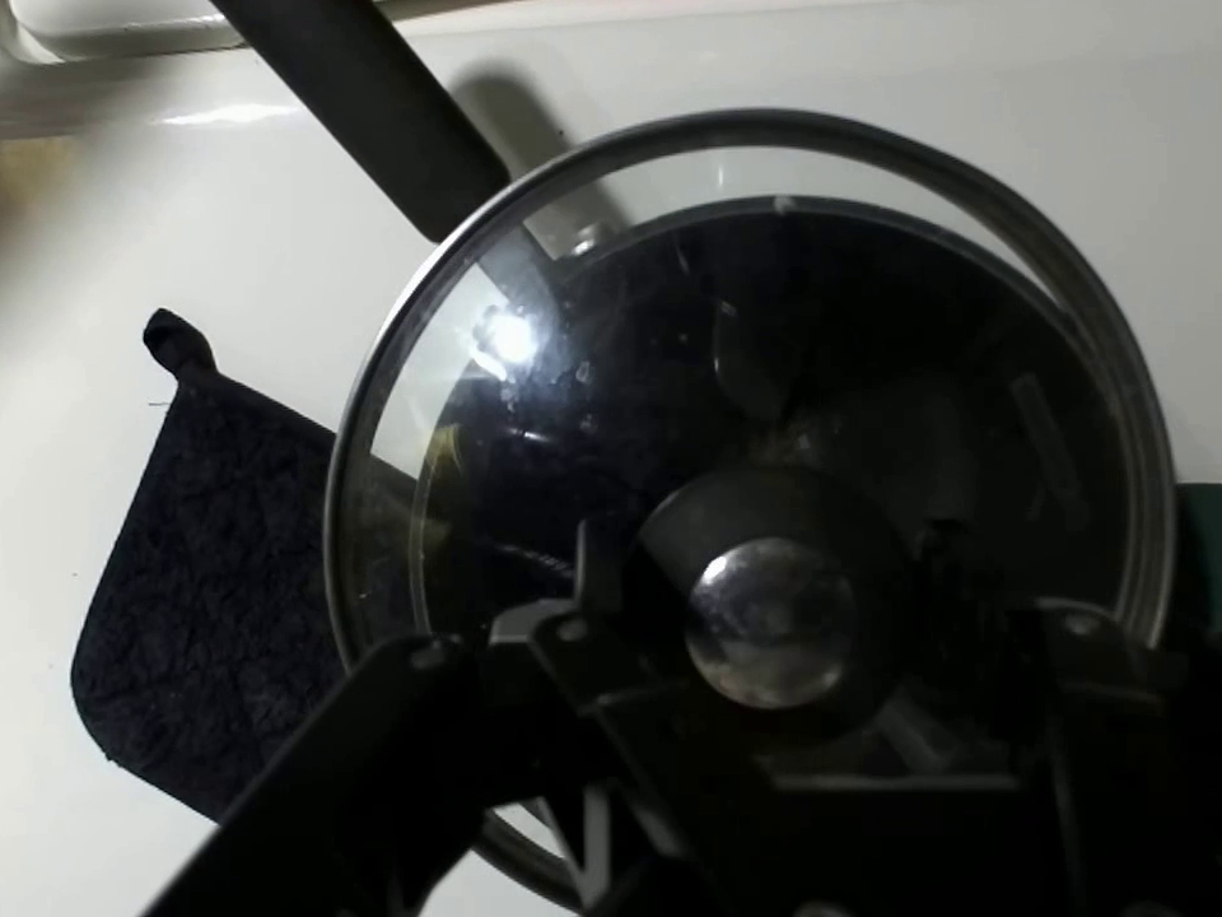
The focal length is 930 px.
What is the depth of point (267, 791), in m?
0.094
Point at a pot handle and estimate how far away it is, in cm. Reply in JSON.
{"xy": [327, 42], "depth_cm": 20.5}
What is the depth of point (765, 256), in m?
0.203
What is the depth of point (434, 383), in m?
0.209
